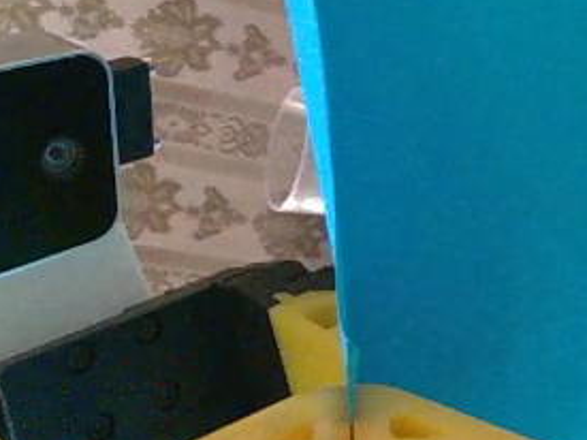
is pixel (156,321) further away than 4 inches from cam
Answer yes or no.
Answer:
Yes.
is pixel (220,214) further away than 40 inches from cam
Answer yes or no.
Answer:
No.
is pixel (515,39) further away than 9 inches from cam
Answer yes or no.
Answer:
No.
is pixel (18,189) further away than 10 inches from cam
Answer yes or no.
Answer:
No.
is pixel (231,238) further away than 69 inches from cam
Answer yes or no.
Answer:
No.
